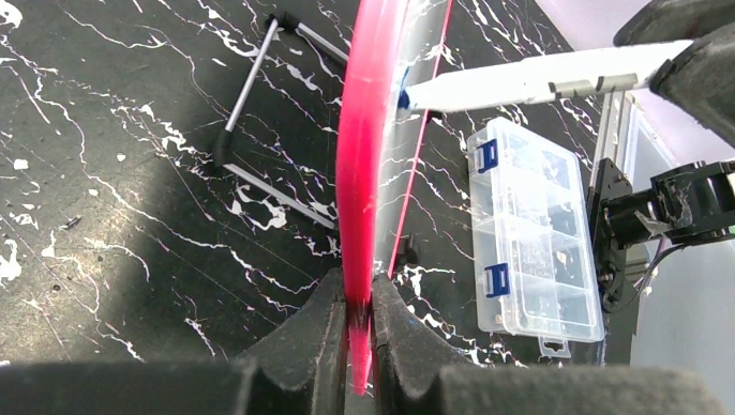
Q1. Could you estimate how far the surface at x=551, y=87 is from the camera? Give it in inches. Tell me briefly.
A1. In this image, the depth of the surface at x=551, y=87 is roughly 3.8 in.

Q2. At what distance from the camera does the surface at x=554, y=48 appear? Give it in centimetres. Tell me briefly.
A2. In camera coordinates, the surface at x=554, y=48 has a depth of 65.7 cm.

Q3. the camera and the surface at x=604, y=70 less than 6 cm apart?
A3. No.

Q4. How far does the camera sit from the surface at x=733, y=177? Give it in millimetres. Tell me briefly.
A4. Along the camera's viewing axis, the surface at x=733, y=177 is 470 mm out.

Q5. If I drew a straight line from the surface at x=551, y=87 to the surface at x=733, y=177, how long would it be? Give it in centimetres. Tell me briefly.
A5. The distance of the surface at x=551, y=87 from the surface at x=733, y=177 is about 50.2 cm.

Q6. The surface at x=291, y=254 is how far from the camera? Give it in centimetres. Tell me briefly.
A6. The surface at x=291, y=254 appears at a camera distance of 31.8 cm.

